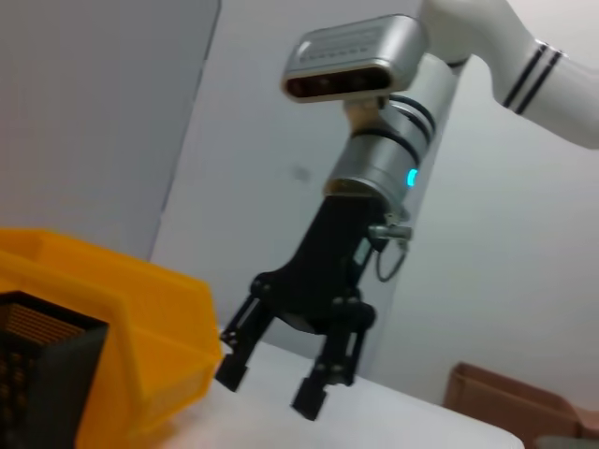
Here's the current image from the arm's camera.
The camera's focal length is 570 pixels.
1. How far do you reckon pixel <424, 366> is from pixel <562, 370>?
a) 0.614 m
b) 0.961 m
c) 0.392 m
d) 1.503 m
a
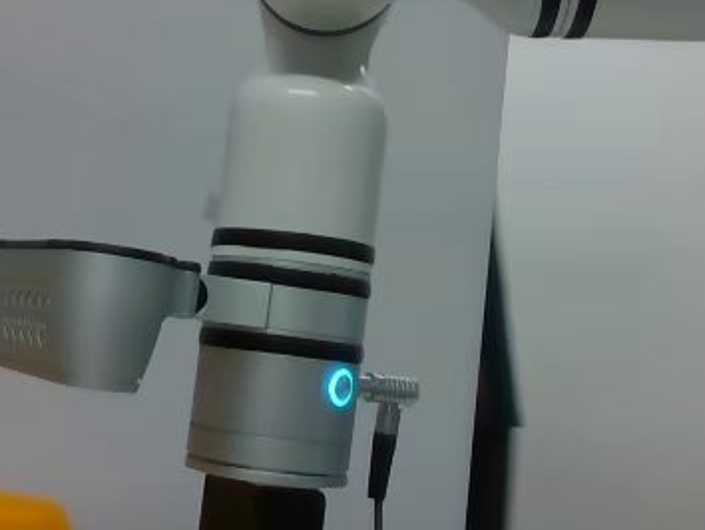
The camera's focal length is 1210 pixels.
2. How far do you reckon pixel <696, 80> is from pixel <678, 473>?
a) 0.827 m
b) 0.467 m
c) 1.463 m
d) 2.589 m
a
